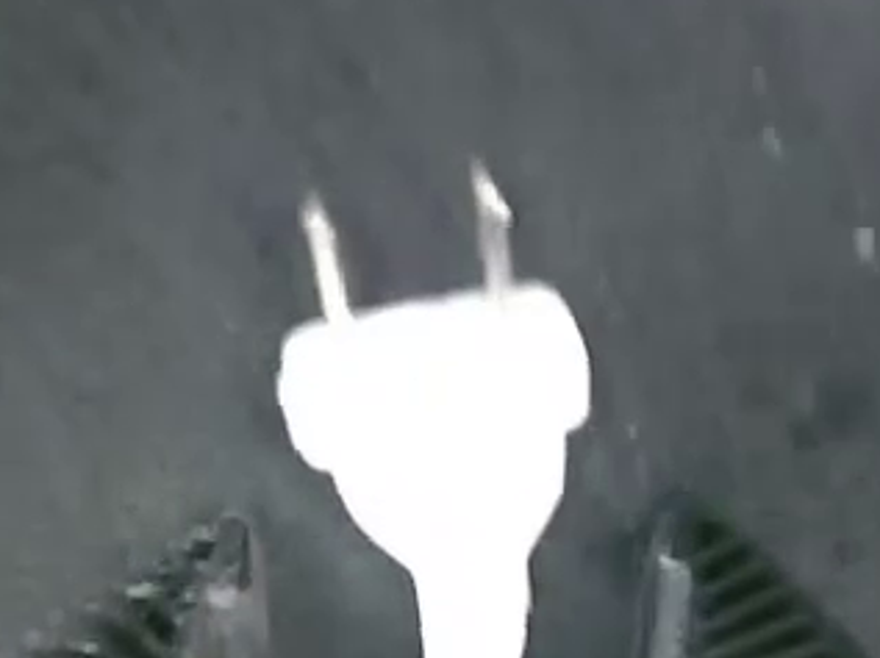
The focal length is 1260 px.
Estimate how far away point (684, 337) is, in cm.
11.1
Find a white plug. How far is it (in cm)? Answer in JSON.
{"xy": [437, 406], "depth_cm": 11.4}
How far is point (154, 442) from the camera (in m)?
0.119
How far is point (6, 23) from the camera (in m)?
0.101
